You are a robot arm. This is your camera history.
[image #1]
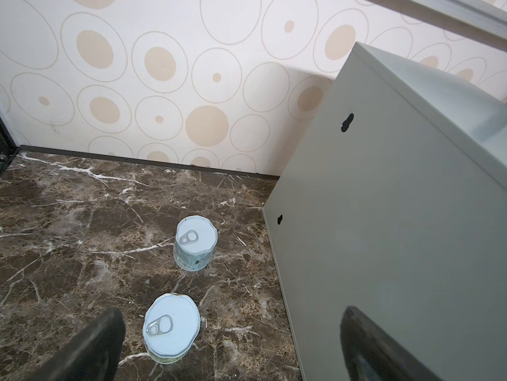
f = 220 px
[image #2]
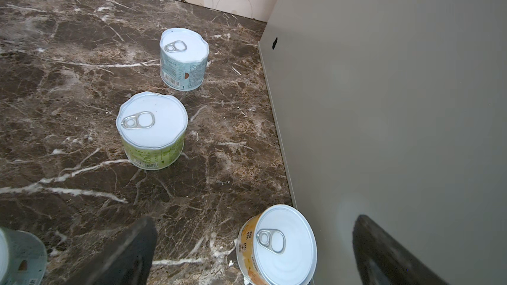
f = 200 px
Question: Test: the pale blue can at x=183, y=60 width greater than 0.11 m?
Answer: No

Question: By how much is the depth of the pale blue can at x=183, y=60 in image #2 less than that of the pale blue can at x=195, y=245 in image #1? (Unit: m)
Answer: 0.076

